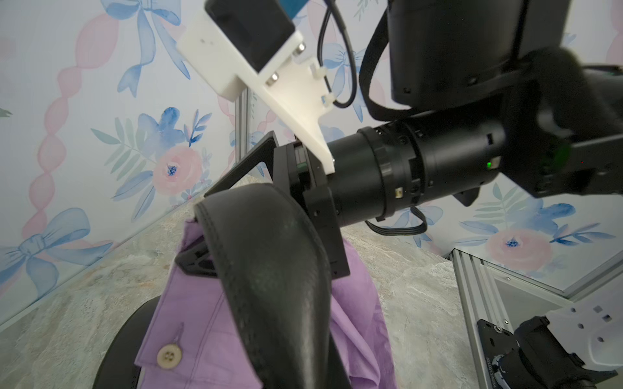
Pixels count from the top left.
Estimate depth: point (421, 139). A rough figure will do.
About 13 cm
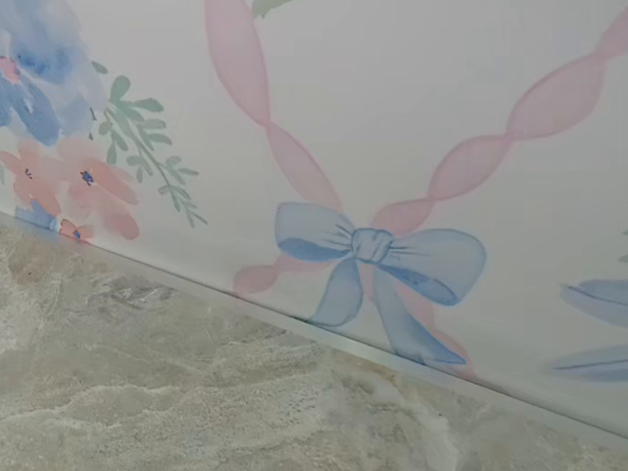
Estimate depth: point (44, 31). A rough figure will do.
About 44 cm
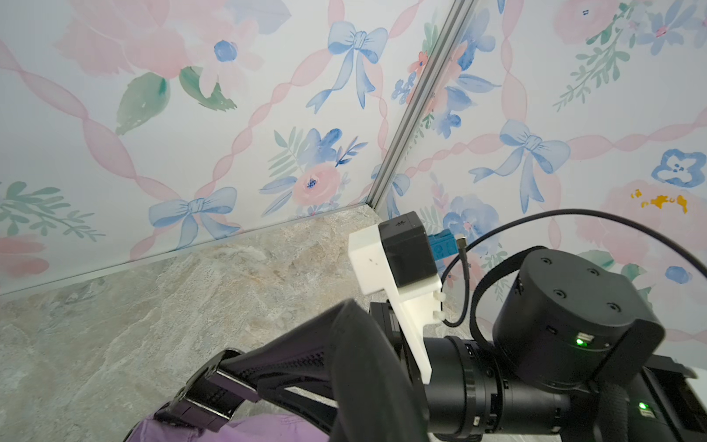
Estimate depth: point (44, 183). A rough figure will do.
About 39 cm
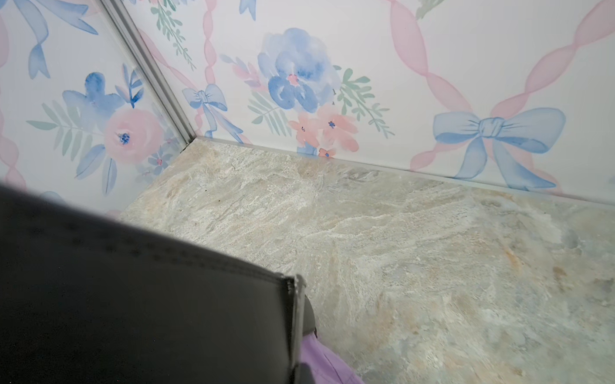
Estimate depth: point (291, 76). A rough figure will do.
About 53 cm
